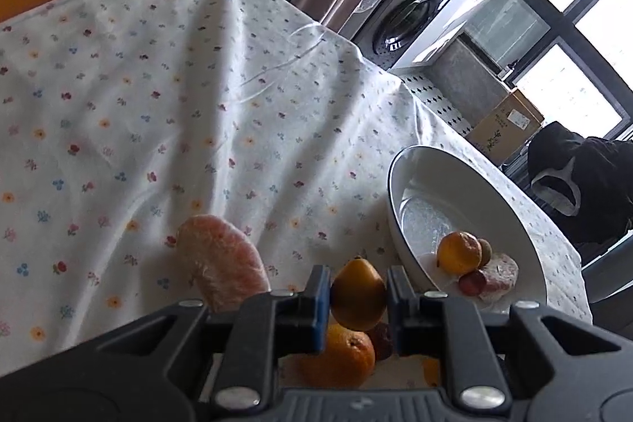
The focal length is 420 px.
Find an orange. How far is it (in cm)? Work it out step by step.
Position in the image: (460, 252)
Edges: (437, 253), (482, 253)
Size in pixels = 482 - 437 = 45 px
Real size ~ 3.9 cm
Depth = focal length * real size / size in pixels = 420 * 3.9 / 45 = 36.4 cm
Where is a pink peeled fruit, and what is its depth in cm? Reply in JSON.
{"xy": [219, 257], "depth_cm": 22.0}
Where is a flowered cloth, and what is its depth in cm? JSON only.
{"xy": [135, 104], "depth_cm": 26.9}
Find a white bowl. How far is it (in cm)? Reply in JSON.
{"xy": [435, 195], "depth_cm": 41.8}
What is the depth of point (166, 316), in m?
0.086
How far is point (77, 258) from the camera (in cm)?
18.2
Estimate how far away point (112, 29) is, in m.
0.295
